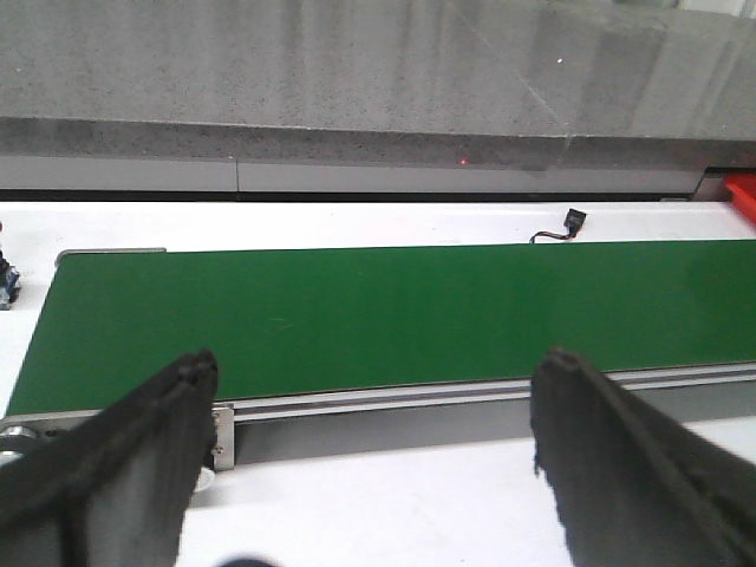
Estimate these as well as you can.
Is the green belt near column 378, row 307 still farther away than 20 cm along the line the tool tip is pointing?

yes

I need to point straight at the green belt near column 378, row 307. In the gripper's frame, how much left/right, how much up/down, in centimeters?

right 0.4 cm, down 12.0 cm

